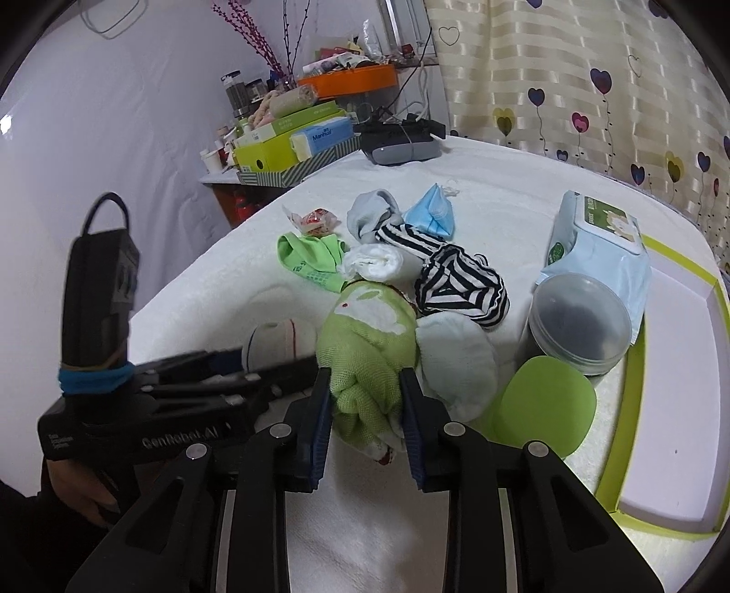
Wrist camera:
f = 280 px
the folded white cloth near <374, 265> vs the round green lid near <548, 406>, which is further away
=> The more distant is the folded white cloth.
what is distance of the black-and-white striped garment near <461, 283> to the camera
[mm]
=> It's roughly 187 mm from the lens.
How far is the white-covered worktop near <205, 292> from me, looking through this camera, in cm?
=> The white-covered worktop near <205, 292> sits about 31.2 cm away.
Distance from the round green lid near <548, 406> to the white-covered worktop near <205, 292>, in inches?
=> Looks like 14.0 in.
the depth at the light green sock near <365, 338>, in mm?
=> It's about 128 mm away.
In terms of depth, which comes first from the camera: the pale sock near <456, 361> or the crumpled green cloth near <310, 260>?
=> I'd say the pale sock.
